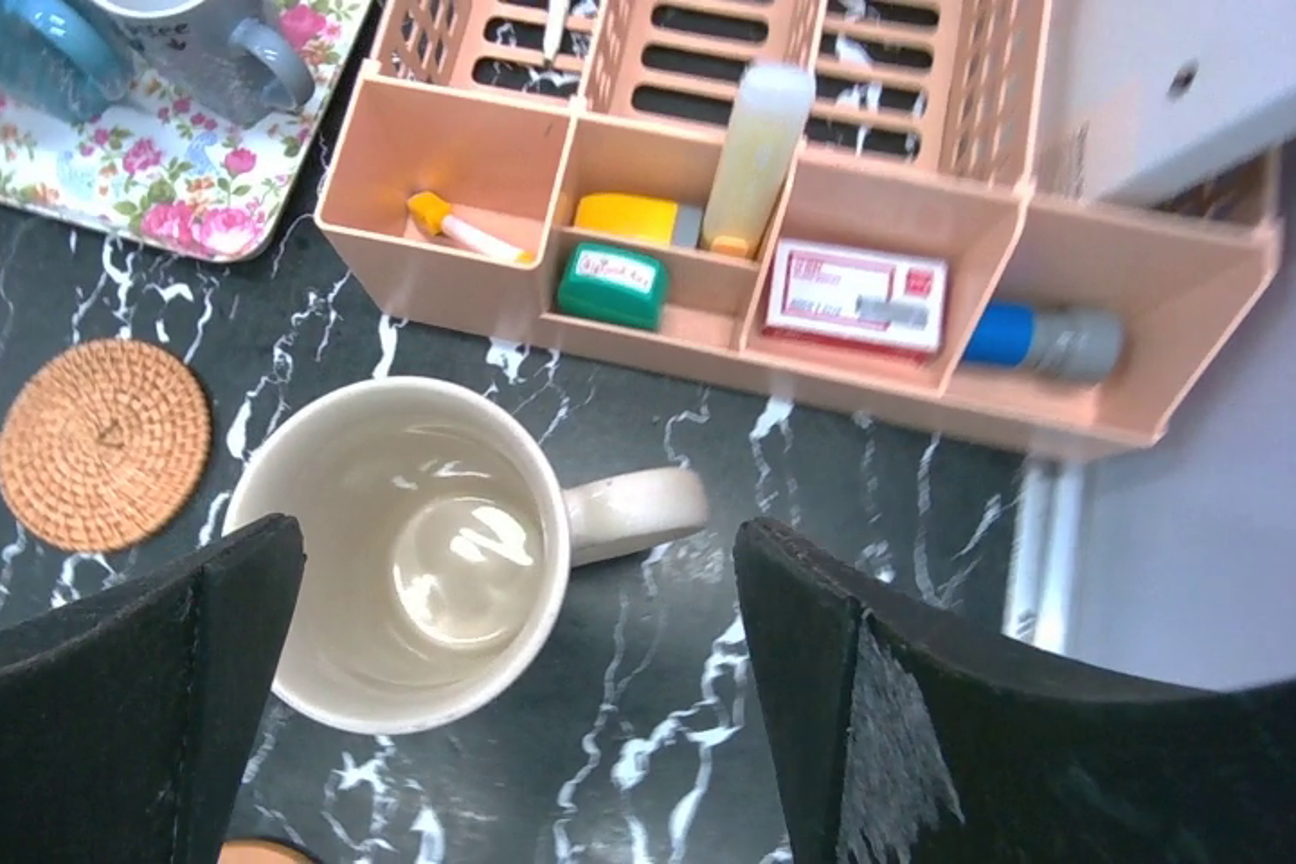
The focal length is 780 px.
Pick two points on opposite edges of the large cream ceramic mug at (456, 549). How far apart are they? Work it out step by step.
Actual size ~ 8.8 cm
Edge pixels: (329, 395), (539, 649)
Size in pixels = sqrt((539 - 329)**2 + (649 - 395)**2) = 330 px
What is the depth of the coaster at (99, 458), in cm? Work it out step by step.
Actual size ~ 9.8 cm
Edge pixels: (43, 537), (166, 352)
Size in pixels = sqrt((166 - 43)**2 + (537 - 352)**2) = 222 px
Depth = focal length * actual size / size in pixels = 780 * 9.8 / 222 = 34.4 cm
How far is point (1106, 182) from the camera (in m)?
0.267
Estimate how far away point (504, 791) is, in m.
0.320
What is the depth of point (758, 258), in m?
0.305
